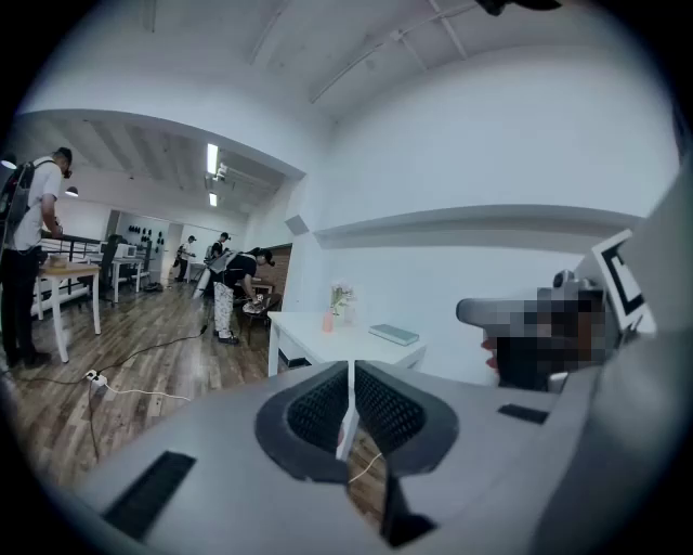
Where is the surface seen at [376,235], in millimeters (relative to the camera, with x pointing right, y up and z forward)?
(221, 329, 1230)

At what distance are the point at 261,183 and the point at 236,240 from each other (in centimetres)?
251.6

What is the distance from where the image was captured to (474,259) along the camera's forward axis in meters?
0.731

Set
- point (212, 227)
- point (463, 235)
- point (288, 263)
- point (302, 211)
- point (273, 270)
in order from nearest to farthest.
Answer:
point (463, 235)
point (302, 211)
point (288, 263)
point (273, 270)
point (212, 227)

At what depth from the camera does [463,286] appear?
0.760 m

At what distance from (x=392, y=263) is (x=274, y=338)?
95.9cm

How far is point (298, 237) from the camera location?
5.983 ft

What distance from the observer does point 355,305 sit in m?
1.306

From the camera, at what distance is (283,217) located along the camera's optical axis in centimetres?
260.3

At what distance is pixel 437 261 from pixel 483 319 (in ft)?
2.826

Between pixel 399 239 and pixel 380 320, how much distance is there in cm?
58.4

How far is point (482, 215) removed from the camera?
0.672 m

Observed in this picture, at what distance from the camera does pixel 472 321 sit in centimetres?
13.5

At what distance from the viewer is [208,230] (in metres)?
4.087

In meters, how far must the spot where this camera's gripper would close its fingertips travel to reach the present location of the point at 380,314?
1.062

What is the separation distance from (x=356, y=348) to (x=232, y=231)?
5.712 metres

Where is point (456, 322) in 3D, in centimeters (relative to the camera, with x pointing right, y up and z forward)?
(58.1, -23.7, 76.6)

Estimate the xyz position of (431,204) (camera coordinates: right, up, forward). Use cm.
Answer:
(45.3, 40.0, 78.4)

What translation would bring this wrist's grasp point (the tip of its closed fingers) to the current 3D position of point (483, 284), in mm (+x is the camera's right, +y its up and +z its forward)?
(679, 21, 579)

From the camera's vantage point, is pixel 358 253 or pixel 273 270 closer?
pixel 358 253

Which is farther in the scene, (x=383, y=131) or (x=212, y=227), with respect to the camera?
(x=212, y=227)

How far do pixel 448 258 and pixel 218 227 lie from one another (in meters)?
5.963

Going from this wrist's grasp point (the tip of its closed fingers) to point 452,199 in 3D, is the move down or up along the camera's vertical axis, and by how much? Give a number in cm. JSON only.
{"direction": "up", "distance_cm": 45.2}

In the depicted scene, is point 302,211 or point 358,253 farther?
point 302,211

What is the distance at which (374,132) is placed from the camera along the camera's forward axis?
118.4 cm

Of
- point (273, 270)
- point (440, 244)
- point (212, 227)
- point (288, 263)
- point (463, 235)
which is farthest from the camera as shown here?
point (212, 227)

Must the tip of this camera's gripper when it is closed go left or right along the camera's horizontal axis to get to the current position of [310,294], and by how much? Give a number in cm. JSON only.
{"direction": "left", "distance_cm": 40.4}
